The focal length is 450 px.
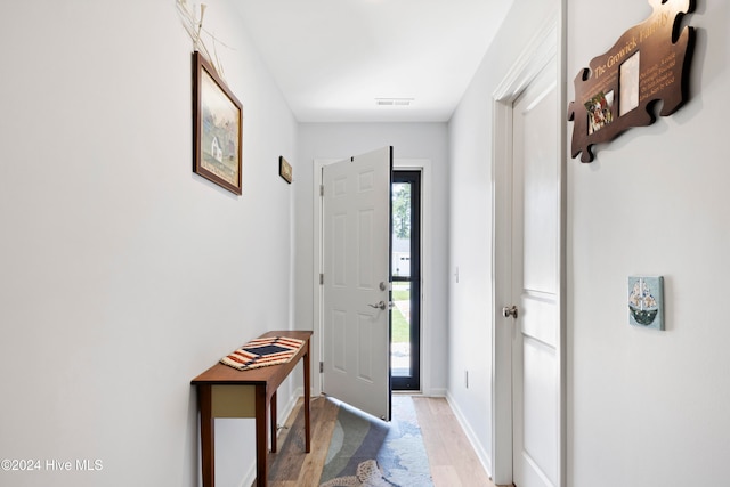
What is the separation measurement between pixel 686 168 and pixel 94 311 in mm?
1392

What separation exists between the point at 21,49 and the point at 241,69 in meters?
1.56

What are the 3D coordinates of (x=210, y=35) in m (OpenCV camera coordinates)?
(-0.64, -0.86, 1.87)

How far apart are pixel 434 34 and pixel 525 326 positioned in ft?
5.38

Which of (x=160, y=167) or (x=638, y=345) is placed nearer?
(x=638, y=345)

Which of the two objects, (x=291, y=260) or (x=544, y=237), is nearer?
(x=544, y=237)

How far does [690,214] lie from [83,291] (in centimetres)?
136

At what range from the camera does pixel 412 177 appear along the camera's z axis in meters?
4.17

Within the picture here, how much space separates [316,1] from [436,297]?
2614 mm

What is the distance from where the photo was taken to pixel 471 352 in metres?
3.03

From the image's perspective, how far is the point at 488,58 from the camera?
266 cm

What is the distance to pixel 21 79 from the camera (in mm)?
850

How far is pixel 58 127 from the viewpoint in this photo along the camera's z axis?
3.10 feet

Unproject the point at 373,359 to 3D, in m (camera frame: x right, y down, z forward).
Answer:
(0.07, 0.89, 3.45)

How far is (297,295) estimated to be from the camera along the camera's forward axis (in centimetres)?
401

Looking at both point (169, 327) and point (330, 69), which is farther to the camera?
point (330, 69)

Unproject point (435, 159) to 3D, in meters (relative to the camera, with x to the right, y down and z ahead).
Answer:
(0.63, -0.76, 4.05)

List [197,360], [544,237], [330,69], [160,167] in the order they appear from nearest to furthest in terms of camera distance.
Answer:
[160,167], [197,360], [544,237], [330,69]

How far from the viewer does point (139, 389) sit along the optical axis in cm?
128

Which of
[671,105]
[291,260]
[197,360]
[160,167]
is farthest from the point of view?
[291,260]

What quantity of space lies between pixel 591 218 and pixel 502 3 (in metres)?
1.33

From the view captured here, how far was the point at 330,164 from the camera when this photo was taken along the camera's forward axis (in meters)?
3.97

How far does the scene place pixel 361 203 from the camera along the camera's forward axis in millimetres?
3598
